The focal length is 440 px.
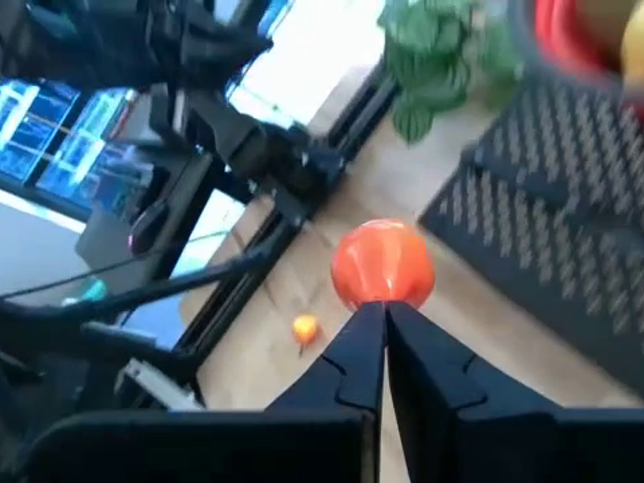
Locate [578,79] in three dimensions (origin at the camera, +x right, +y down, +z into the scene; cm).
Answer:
(11.6, -7.3, 18.8)

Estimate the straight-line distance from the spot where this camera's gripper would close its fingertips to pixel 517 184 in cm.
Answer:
20.2

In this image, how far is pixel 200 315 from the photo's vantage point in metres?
0.754

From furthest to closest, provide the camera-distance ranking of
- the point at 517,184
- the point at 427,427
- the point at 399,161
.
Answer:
the point at 399,161 → the point at 517,184 → the point at 427,427

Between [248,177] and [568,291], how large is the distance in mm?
456

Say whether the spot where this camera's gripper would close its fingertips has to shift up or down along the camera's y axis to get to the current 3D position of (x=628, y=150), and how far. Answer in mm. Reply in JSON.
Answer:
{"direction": "up", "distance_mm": 71}

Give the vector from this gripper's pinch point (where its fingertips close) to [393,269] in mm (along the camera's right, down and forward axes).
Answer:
(3, -11, 15)

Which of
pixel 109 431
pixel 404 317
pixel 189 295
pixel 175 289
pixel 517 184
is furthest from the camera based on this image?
pixel 189 295

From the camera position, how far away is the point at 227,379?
26.02 inches

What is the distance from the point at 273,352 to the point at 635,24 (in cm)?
53.3

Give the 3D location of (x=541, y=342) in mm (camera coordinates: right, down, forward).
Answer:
(188, 87, 360)

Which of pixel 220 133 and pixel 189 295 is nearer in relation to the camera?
pixel 220 133

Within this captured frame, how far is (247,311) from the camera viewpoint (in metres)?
0.693

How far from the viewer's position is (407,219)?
20.87 inches

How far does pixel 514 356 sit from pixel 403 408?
0.334 m

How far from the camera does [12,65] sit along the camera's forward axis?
343mm

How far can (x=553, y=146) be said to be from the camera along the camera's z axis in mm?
273

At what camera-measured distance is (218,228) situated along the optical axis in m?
0.883

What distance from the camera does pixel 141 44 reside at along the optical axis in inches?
15.39

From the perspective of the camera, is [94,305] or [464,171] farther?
[94,305]

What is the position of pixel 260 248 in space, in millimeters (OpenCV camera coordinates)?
(-93, 11, 678)

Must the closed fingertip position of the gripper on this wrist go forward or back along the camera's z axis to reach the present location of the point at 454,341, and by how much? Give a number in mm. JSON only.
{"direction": "back", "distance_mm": 29}

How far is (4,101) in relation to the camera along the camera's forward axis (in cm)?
306.6

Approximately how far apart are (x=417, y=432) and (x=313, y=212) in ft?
1.950

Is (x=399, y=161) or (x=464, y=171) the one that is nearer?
(x=464, y=171)

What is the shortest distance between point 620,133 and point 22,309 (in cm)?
66.4

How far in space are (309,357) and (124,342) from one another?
290mm
